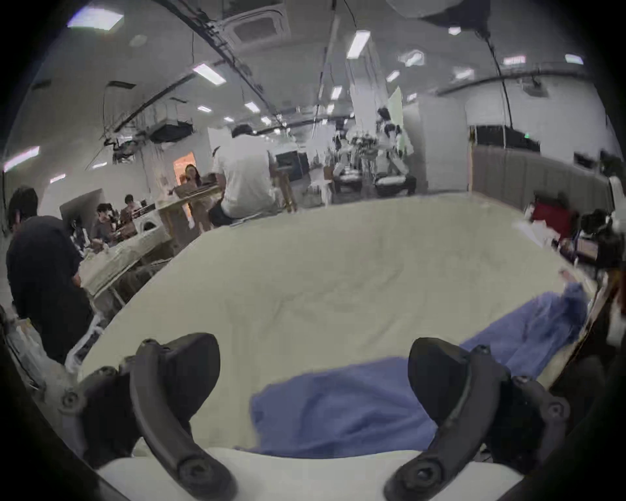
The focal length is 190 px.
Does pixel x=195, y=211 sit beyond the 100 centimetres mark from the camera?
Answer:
Yes
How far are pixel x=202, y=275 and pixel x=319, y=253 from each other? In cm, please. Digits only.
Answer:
43.3
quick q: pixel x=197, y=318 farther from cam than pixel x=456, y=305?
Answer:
Yes
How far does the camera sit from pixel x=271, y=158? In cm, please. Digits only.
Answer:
143.6
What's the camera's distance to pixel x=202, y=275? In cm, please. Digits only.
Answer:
60.4
